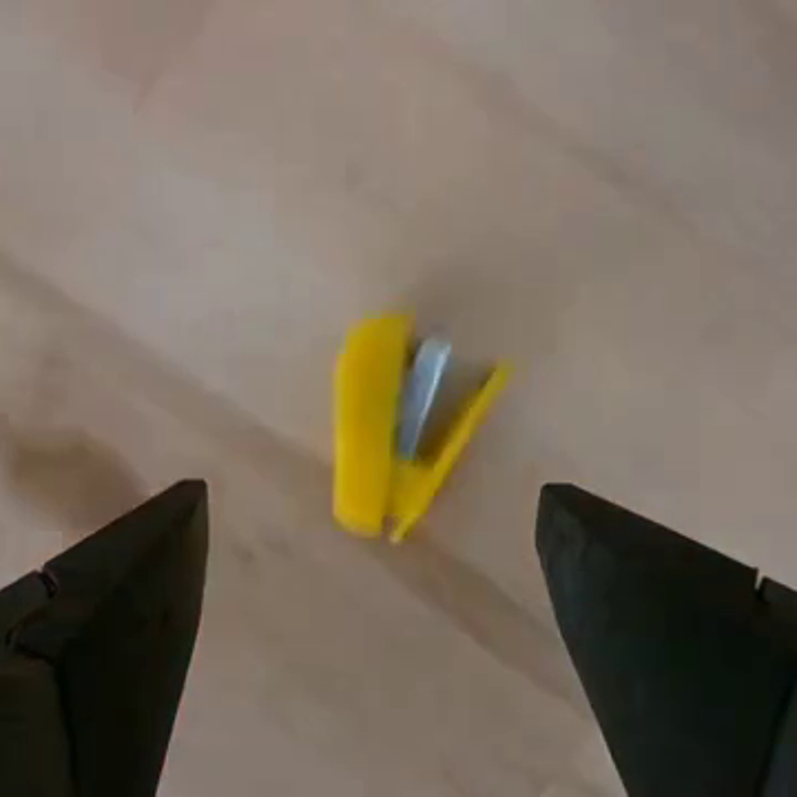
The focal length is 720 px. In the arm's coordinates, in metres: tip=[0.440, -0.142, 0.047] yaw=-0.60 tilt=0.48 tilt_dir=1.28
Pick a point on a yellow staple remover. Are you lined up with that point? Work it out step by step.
Yellow staple remover: pixel (392, 426)
Spot straight below the gripper: (389, 523)
Error right in the image ≈ 0.001 m
Error up in the image ≈ 0.018 m
Image right, in the arm's axes = (cos(yaw), sin(yaw)) = (cos(-0.60), sin(-0.60)) = (0.825, -0.565)
Image up, in the arm's axes = (-sin(yaw), cos(yaw)) = (0.565, 0.825)
Move = error right · image right + error up · image up = 0.001 · (0.825, -0.565) + 0.018 · (0.565, 0.825) = (0.011, 0.014) m
Target = tip + move = (0.440, -0.142) + (0.011, 0.014) = (0.451, -0.128) m
Distance to move = √(0.011² + 0.014²) = 0.018 m
Lined up (within 0.02 m)? 0.018 < 0.02, so yes
